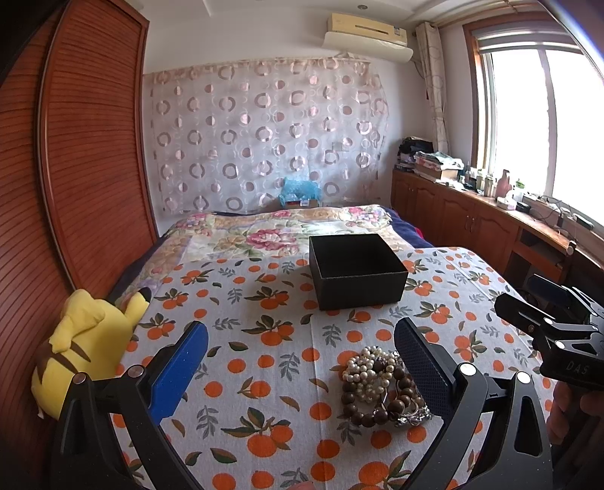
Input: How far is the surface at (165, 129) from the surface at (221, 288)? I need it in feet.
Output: About 6.9ft
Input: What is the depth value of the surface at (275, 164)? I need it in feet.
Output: About 6.6ft
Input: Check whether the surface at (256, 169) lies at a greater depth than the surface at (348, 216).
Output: Yes
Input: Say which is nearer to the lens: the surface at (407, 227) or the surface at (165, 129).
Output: The surface at (407, 227)
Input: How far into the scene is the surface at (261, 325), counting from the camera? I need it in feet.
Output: About 1.0ft
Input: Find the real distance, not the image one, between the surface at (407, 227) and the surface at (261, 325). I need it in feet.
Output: About 4.2ft
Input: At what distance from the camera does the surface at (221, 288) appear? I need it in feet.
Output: About 1.2ft
